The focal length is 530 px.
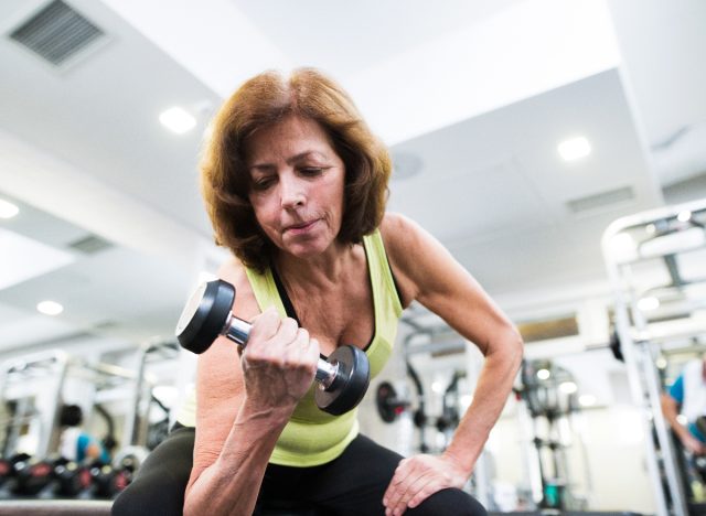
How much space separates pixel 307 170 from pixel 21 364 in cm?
522

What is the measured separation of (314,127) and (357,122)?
91mm

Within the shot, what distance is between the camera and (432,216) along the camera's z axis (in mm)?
4203

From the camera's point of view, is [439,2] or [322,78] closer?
[322,78]

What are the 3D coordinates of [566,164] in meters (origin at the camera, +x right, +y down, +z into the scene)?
(1.44, -0.63, 3.57)

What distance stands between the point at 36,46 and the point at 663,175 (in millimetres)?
4448

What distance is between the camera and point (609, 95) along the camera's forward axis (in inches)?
115

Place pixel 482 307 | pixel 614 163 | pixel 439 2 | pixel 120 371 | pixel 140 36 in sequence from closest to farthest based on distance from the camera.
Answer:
pixel 482 307 → pixel 140 36 → pixel 439 2 → pixel 614 163 → pixel 120 371

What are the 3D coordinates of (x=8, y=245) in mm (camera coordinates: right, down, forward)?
(-2775, -102, 4258)

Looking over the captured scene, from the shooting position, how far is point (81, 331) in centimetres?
596

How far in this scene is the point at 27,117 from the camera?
3102 mm

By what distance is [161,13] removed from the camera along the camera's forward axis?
262 cm

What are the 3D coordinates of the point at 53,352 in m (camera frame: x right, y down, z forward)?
(-2.58, 0.81, 4.55)

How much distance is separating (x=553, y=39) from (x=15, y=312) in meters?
5.42

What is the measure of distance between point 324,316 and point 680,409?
98.6 inches

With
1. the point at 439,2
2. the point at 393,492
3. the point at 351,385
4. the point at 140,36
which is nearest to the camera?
the point at 351,385

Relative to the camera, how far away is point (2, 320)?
571 cm

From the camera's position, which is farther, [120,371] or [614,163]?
[120,371]

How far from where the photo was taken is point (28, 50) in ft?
8.65

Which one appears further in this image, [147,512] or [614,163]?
[614,163]

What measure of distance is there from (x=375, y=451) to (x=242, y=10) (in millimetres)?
2809

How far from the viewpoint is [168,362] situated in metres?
7.36

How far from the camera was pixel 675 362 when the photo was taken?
6.61m
